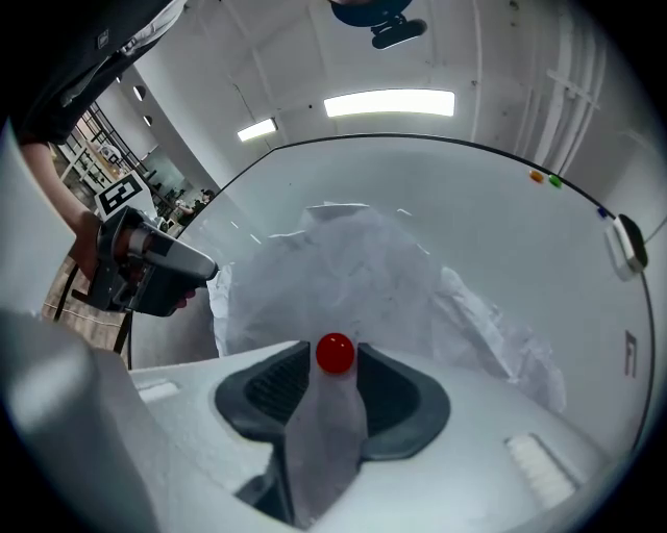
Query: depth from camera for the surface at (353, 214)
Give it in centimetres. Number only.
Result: 16.7
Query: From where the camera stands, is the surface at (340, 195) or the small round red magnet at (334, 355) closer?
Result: small round red magnet at (334, 355)
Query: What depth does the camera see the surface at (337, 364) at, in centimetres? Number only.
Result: 10.4
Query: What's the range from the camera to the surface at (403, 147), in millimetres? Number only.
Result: 271
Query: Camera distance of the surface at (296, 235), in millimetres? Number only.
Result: 186
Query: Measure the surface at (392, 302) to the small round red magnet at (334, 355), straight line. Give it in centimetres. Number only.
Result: 6.1
